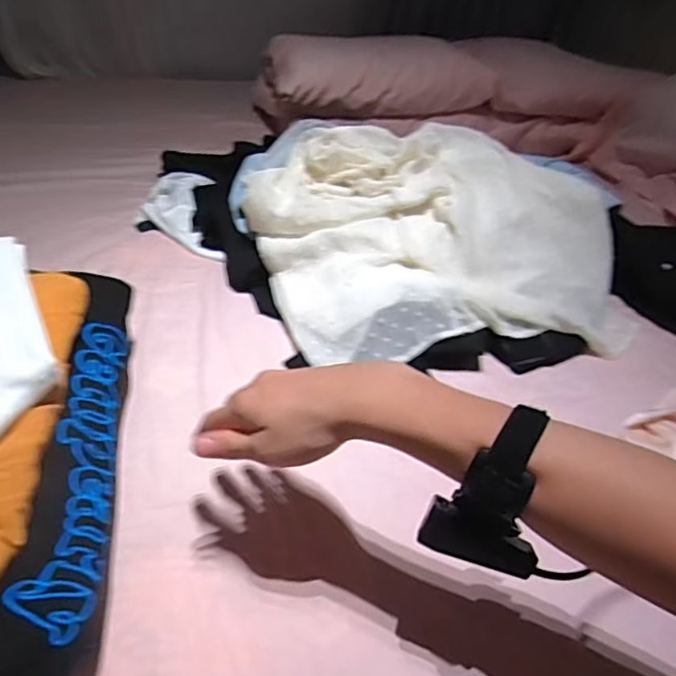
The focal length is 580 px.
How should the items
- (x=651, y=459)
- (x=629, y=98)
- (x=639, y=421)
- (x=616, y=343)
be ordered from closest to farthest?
1. (x=651, y=459)
2. (x=639, y=421)
3. (x=616, y=343)
4. (x=629, y=98)

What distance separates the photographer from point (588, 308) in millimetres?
745

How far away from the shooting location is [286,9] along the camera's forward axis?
1759mm

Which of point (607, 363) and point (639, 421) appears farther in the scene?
point (607, 363)

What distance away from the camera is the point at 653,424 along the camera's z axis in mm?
606

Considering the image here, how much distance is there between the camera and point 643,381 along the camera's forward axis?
27.46 inches

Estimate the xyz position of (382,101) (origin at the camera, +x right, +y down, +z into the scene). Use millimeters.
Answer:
(94, -499, 1224)

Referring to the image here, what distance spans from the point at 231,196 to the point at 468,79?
726 mm

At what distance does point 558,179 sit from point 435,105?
0.529 metres

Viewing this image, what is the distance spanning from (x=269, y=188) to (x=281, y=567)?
48.8cm

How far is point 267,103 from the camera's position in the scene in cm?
139.3

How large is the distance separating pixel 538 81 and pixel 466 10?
0.604 metres

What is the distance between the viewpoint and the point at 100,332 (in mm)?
561

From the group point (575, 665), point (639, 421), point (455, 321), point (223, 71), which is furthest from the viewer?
point (223, 71)

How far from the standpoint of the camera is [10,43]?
1609mm

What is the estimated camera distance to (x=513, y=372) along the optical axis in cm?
68.6

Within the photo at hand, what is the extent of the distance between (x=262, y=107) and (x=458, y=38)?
0.866 metres

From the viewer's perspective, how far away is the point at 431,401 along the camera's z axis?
0.349m

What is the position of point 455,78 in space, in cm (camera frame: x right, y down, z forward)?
(26.0, -57.4, 128.0)

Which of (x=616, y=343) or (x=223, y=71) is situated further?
(x=223, y=71)

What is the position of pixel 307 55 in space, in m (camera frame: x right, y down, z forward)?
(-0.067, -0.619, 1.271)

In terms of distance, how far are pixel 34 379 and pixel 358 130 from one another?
58.2cm

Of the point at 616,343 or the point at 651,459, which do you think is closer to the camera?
the point at 651,459
